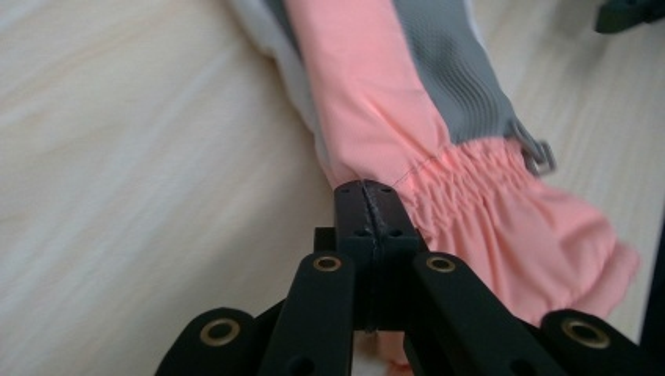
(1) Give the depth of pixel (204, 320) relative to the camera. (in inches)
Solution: 2.3in
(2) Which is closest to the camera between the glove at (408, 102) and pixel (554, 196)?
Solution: the glove at (408, 102)
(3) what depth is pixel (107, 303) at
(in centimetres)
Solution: 10.9cm
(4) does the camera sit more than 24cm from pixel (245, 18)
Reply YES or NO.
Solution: NO
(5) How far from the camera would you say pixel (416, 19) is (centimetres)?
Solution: 16.7cm
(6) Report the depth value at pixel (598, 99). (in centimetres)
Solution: 19.7cm
